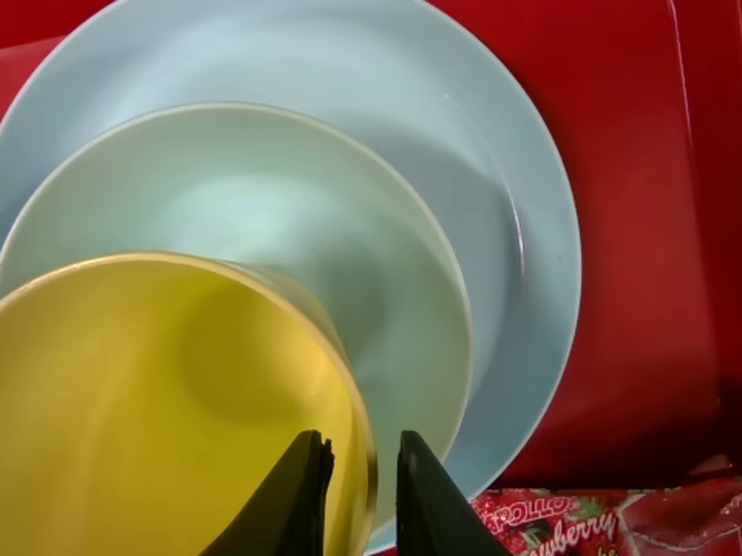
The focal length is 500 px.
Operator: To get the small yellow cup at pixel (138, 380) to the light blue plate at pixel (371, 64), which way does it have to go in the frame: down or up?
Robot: up
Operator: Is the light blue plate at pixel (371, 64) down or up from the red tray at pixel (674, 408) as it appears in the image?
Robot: up
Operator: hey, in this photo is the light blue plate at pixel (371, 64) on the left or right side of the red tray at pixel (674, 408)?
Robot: left
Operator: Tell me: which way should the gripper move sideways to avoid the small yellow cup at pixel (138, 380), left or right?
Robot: right
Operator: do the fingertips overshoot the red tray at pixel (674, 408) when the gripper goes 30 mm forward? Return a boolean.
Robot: false
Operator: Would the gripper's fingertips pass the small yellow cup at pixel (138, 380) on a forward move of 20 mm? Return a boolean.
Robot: false
